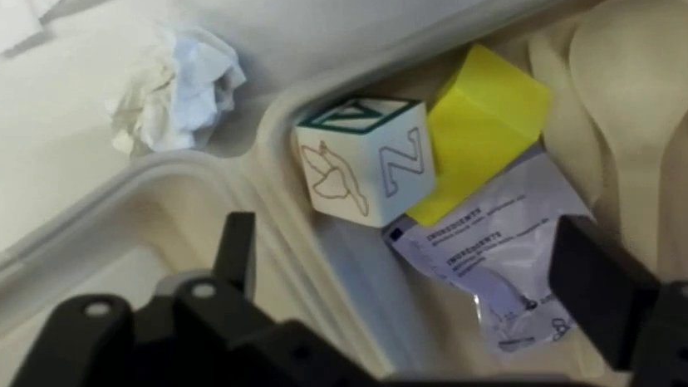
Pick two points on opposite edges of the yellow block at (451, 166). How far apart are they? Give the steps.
Actual span ≈ 6.0 cm
Edges: (414, 219), (520, 71)
Span in the image = √((520 − 414)² + (219 − 71)²) = 182 px
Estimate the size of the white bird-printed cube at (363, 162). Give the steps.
Actual span ≈ 4.0 cm
Edges: (304, 172), (431, 152)
Span in the image = √((431 − 304)² + (172 − 152)²) = 129 px
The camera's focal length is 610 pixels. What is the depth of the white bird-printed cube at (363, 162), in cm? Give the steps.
Depth = focal length × actual span / span in the image = 610 × 4.0 / 129 = 18.9 cm
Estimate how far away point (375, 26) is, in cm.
19.8
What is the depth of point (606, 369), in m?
0.244
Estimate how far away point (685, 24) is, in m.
0.177
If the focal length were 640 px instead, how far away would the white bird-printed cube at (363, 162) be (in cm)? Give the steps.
Depth = focal length × actual span / span in the image = 640 × 4.0 / 129 = 19.8 cm
